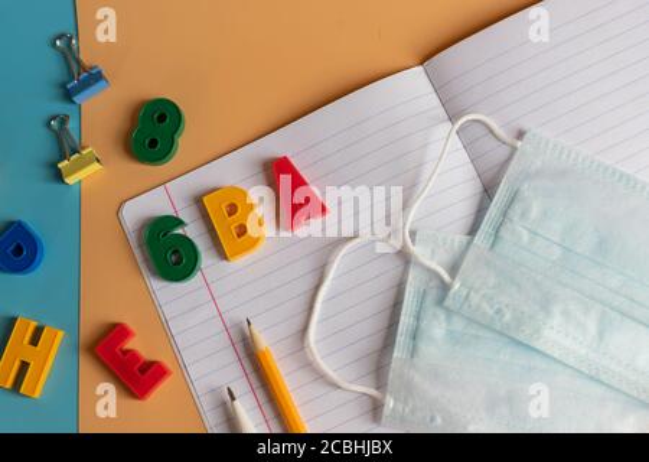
Is the gap between the camera and the binder clip at x=80, y=71 smaller than 230 millimeters?
No.
What's the range from the camera to the magnetic letter at x=235, y=221? Use a full sentence.
Looking through the camera, the magnetic letter at x=235, y=221 is about 540 millimeters away.
What's the depth to pixel x=384, y=305? Use a full sentence.
Pixel x=384, y=305 lies at roughly 533 millimeters from the camera.
What distance separates the plastic toy letter at x=131, y=363 from the binder clip at x=80, y=71? Use a full sentence.
Measured in 3D, the distance from the plastic toy letter at x=131, y=363 to the binder clip at x=80, y=71 is 152 millimeters.
What's the camera depth reading for the plastic toy letter at x=131, y=363? Use a full sentence.
The plastic toy letter at x=131, y=363 sits 537 millimeters from the camera.
How far does the camera sit from pixel x=537, y=176? Use a full sentence.
From where the picture was taken, pixel x=537, y=176 is about 532 millimeters away.
Camera-to-yellow pencil at x=276, y=383 range? Use a full sentence.
The camera sees the yellow pencil at x=276, y=383 at a depth of 527 millimeters.
What's the distance to the lined notebook page at x=294, y=264 from the camera position? Use a full sentence.
Measured from the camera, the lined notebook page at x=294, y=264 is 540 millimeters away.
